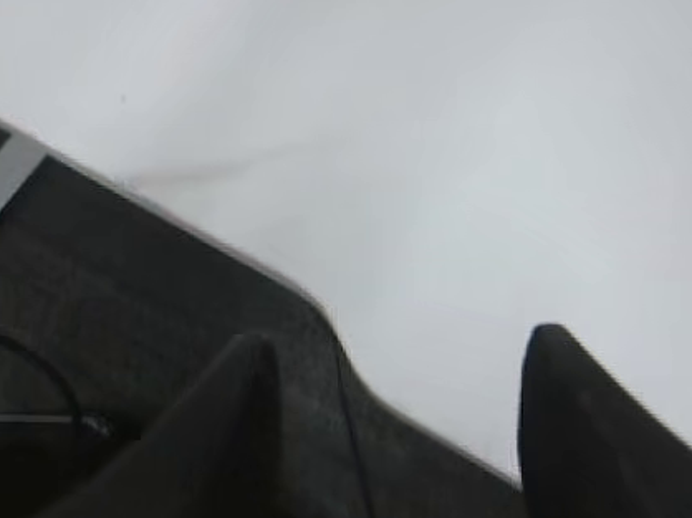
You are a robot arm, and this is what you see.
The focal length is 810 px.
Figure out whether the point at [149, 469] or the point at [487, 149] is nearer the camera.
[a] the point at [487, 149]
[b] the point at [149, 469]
[b] the point at [149, 469]

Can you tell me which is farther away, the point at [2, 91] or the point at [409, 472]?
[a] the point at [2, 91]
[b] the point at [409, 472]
[b] the point at [409, 472]

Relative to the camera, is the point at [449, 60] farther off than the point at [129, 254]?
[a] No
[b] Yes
[a] No

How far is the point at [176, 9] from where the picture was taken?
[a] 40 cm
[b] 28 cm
[a] 40 cm

